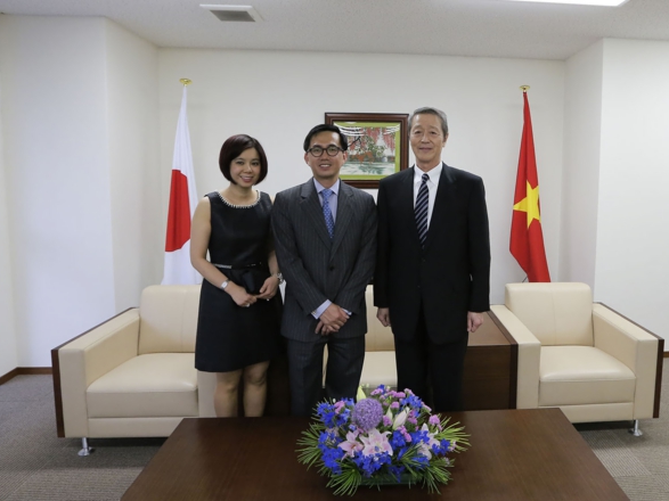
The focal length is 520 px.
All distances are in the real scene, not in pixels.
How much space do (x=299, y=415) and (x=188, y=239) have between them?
228 cm

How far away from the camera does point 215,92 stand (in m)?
4.33

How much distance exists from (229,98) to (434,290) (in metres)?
2.97

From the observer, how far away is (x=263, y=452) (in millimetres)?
1807

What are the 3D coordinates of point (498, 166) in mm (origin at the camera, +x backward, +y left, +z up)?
(-4490, -1437, 733)

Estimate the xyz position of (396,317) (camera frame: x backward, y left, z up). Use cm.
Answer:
(-214, -26, -28)

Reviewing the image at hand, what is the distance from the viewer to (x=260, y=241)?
2253 millimetres

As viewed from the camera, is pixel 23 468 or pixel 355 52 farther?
pixel 355 52

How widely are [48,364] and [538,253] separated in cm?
390

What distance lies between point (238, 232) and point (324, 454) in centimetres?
104

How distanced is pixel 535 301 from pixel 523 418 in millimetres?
1433

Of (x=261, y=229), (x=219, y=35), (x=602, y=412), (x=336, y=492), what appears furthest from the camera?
(x=219, y=35)

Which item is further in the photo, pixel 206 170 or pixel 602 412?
pixel 206 170

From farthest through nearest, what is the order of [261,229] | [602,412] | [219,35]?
[219,35] > [602,412] > [261,229]

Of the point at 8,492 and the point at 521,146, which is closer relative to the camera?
the point at 8,492

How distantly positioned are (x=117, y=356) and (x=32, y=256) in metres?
1.37

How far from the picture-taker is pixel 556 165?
14.9 feet

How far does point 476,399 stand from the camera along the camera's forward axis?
2.73m

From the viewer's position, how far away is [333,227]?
2098 millimetres

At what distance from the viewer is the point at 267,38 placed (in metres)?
3.96

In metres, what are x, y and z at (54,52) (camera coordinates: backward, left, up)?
(-3.57, 1.92, 1.35)

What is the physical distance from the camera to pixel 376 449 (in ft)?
4.77

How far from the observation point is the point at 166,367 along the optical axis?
2.87 m
